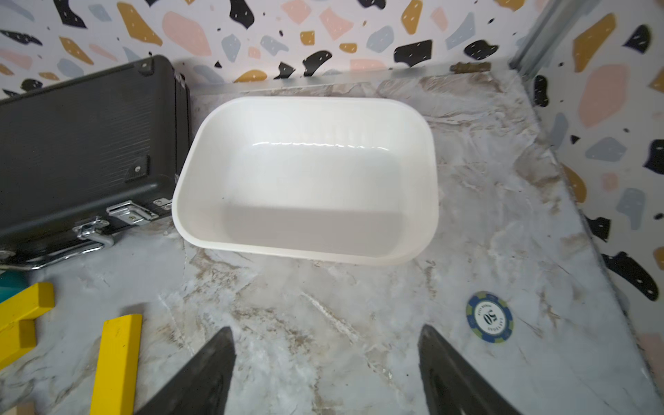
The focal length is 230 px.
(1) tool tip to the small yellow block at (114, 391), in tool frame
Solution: Left: 0.192 metres / down: 0.143 metres / forward: 0.053 metres.
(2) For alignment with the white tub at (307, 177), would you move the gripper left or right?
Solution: Left.
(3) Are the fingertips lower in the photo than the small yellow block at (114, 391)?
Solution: No.
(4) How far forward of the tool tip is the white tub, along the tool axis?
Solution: Approx. 0.213 metres.
